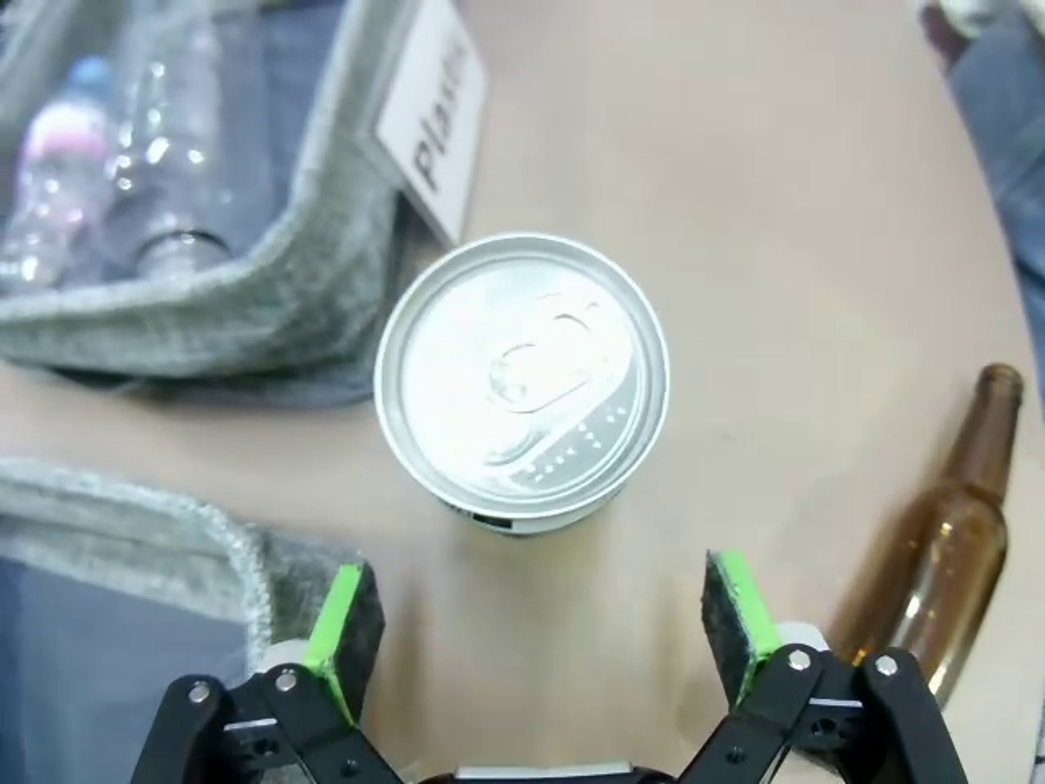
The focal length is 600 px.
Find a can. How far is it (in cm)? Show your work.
Position in the image: (520, 374)
Opposite edges: (432, 492), (612, 263)
Apparent size = √((612 - 432)² + (492 - 263)²) = 291 px
Real size ≈ 5.3 cm
Distance = focal length · real size / apparent size = 600 · 5.3 / 291 = 10.9 cm
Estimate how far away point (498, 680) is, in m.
0.202
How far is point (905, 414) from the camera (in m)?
0.239
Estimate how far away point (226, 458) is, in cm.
22.4
